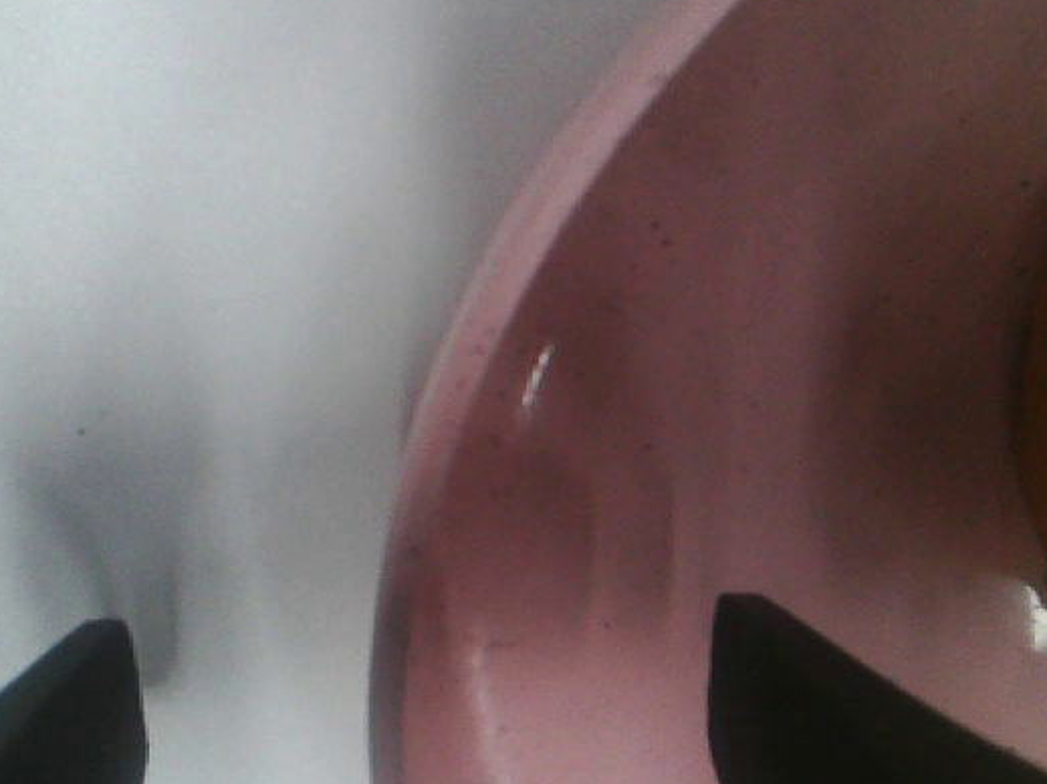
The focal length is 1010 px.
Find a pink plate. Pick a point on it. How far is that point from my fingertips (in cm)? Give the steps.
Where the fingertips would meet: pixel (409, 679), depth ≈ 12.0 cm
Pink plate: pixel (709, 373), depth ≈ 12.4 cm
Ahead = object depth - fingertip depth = 12.4 - 12.0 = 0.4 cm
Right of the fingertips ≈ 3.7 cm
Down from the fingertips ≈ -3.7 cm
Total distance = √(ahead² + right² + down²) = √(0.4² + 3.7² + (-3.7)²) = 5.2 cm
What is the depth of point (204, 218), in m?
0.12
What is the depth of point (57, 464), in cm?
12.2
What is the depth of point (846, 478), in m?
0.13
